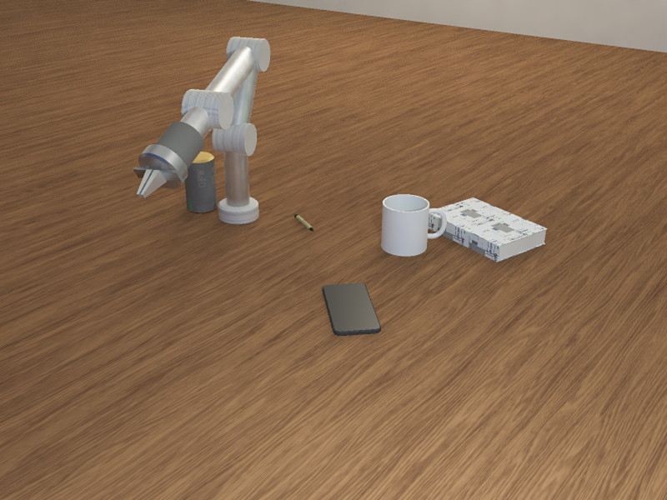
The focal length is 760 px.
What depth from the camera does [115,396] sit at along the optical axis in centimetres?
107.6

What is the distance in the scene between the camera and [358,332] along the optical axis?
122.1 cm

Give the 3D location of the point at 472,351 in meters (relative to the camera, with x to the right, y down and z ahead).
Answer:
(0.215, 0.157, 1.185)

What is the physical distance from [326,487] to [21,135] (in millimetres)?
1641

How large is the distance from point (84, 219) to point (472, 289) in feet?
2.74

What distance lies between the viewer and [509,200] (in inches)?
68.74

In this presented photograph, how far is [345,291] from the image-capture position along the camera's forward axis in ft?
4.39

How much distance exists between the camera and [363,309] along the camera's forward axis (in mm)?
1281

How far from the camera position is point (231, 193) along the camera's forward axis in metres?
1.60

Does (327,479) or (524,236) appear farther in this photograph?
(524,236)

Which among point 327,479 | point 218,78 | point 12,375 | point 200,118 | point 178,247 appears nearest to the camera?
point 327,479

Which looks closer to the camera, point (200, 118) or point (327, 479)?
point (327, 479)

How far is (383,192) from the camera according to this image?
70.19 inches

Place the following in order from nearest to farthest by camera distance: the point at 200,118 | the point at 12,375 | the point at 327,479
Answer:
the point at 327,479 → the point at 12,375 → the point at 200,118

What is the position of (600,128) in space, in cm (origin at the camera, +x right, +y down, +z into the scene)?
(79.0, -35.9, 225.8)

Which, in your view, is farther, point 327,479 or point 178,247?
point 178,247

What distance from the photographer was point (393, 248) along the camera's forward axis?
1484mm

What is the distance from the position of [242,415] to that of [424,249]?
0.60 m

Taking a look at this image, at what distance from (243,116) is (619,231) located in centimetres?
81.7

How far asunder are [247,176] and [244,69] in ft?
0.74

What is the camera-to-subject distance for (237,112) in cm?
154.7

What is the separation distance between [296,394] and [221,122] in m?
0.52

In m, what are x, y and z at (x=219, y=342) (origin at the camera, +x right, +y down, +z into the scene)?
(-0.179, 0.146, 1.201)
